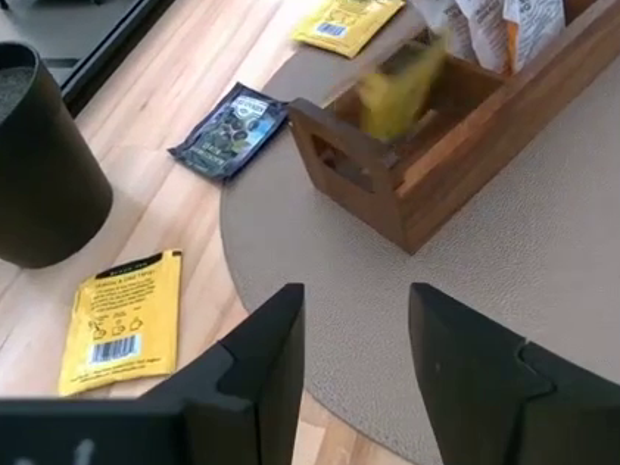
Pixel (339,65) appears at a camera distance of 34.5 cm.
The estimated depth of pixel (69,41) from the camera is 248.9 cm.
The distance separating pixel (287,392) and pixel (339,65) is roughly 30.5 cm.
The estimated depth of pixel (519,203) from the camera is 24.0 cm.
